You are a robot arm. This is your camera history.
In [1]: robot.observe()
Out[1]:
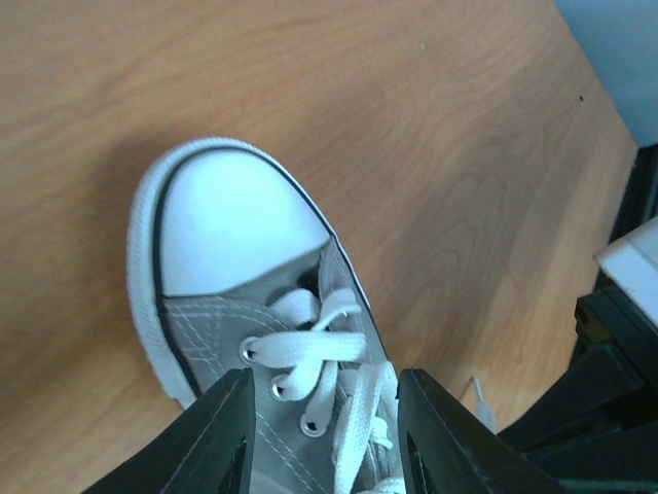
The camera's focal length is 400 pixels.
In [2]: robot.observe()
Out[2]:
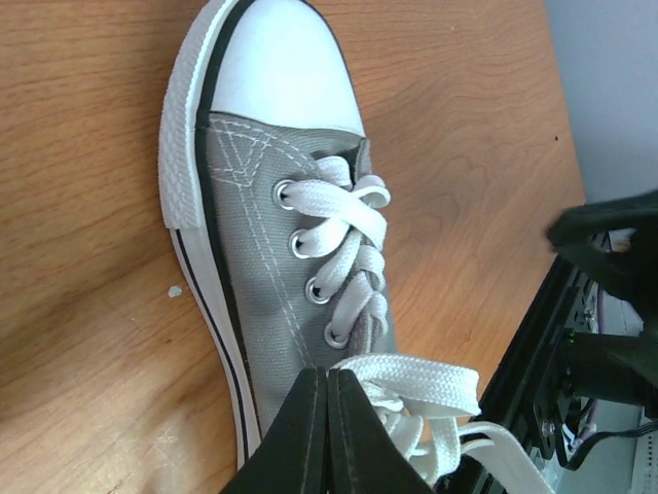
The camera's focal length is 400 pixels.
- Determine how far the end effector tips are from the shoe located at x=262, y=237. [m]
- Approx. 0.049 metres.
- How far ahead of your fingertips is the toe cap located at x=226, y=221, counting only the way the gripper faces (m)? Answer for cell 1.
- Approx. 0.057 metres.
